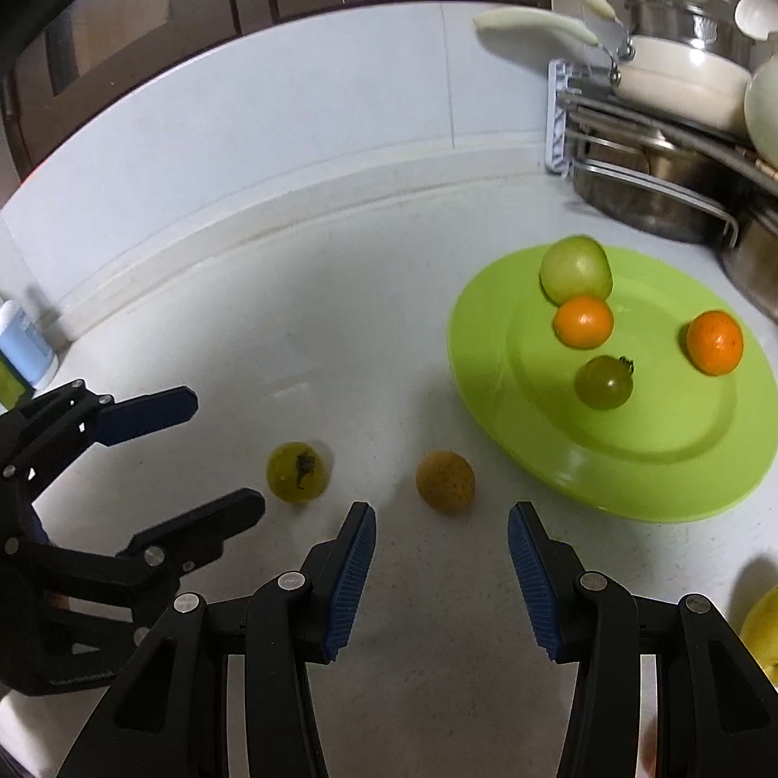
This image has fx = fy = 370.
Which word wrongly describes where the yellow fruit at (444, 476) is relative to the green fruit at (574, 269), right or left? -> right
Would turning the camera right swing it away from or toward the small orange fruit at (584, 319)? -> toward
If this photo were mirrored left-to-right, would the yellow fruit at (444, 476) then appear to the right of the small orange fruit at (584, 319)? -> yes
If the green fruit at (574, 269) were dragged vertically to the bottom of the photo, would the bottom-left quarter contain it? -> no
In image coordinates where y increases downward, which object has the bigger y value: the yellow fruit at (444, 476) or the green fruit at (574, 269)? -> the yellow fruit
